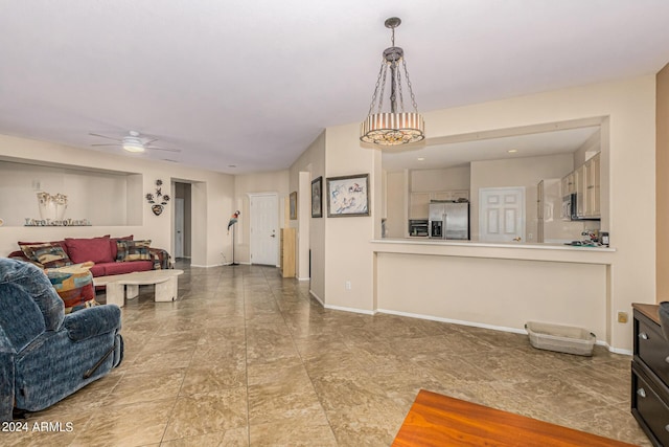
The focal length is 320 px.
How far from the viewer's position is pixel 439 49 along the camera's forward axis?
2.41m

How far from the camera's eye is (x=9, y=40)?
2236mm

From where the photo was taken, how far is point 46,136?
4.84 meters

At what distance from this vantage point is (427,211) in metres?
7.07

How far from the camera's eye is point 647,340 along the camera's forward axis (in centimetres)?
178

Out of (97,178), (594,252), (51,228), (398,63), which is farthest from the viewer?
(97,178)

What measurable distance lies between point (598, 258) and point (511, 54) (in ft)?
6.75

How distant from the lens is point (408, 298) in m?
4.12

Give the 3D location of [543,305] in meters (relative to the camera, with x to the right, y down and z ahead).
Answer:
(2.24, 0.88, 3.42)

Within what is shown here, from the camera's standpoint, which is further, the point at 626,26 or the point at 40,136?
the point at 40,136

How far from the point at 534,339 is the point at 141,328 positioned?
415 centimetres

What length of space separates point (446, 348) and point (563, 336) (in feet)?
3.76

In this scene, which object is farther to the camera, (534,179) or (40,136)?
(534,179)

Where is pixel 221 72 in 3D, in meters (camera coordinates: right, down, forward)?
(-0.98, -1.31, 2.76)

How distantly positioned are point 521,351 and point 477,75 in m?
2.57

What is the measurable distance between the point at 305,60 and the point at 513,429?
2639 millimetres

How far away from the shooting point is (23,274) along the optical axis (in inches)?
75.1

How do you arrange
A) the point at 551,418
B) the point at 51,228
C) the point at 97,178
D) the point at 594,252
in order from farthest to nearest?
the point at 97,178 → the point at 51,228 → the point at 594,252 → the point at 551,418

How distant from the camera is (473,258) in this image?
3.76 meters

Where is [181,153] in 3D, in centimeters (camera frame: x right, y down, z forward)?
(-289, -132, 601)

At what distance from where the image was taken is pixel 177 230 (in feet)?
32.7

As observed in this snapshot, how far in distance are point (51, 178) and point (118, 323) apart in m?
5.15

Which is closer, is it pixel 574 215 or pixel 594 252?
pixel 594 252
